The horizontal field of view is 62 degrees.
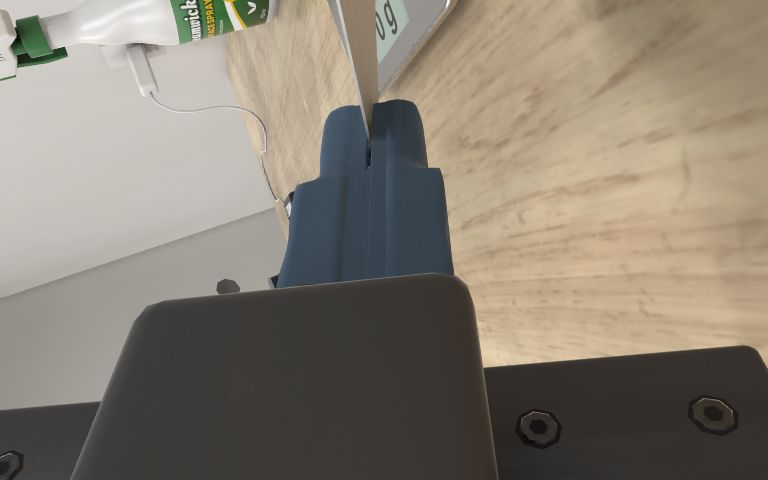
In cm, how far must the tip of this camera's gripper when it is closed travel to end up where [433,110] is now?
21.1

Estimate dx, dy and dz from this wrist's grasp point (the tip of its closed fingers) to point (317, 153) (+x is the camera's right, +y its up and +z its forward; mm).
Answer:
(-70, 71, 526)

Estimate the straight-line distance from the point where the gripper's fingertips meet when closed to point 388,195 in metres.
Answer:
0.041

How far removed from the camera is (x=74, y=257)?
2876mm

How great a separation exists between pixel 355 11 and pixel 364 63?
1.1cm

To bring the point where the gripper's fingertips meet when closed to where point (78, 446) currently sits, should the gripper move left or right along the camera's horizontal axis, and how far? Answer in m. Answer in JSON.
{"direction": "left", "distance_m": 0.035}

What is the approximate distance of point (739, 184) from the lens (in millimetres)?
179

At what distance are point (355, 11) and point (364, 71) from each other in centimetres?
1.2

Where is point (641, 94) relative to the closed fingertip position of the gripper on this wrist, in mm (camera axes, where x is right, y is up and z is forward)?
(83, 25, 46)

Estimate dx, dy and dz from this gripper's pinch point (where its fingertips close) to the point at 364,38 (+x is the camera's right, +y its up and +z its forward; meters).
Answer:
(-0.003, 0.025, -0.011)

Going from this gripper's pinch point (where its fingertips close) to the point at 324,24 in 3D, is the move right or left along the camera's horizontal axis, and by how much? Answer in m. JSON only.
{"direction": "left", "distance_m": 0.045}

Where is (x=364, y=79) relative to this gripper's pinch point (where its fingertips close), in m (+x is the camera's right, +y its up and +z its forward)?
(-0.003, 0.013, -0.020)

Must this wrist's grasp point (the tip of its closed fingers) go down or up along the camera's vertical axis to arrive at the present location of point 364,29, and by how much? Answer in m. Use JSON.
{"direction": "up", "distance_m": 0.027}

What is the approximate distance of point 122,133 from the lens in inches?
52.88

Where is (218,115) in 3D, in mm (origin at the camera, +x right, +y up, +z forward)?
(-380, 286, 1467)

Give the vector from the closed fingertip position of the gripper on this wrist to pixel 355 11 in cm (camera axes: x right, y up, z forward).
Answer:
(-0.5, 2.6, -2.4)

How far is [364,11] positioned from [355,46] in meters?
0.032

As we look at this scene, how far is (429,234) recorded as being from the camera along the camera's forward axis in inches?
4.29

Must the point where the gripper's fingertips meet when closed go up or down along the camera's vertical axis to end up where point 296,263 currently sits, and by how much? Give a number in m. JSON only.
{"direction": "down", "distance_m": 0.026}

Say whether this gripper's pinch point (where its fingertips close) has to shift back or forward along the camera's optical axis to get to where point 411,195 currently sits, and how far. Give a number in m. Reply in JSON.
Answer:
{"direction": "back", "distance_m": 0.040}
